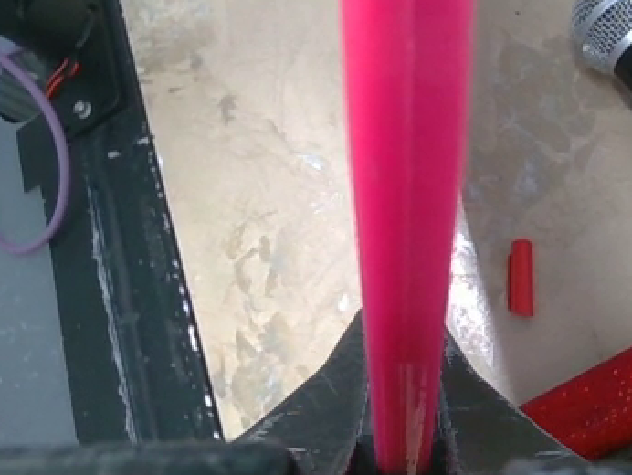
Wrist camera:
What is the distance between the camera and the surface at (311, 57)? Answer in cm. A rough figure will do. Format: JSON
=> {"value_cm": 50}
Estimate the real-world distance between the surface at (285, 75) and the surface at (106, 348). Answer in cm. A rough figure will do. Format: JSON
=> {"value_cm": 23}
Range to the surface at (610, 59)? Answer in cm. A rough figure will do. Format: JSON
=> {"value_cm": 35}
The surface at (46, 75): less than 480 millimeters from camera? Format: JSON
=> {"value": false}
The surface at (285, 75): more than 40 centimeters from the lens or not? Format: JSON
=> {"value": true}
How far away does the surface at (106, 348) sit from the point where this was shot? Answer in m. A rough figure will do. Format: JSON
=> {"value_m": 0.53}
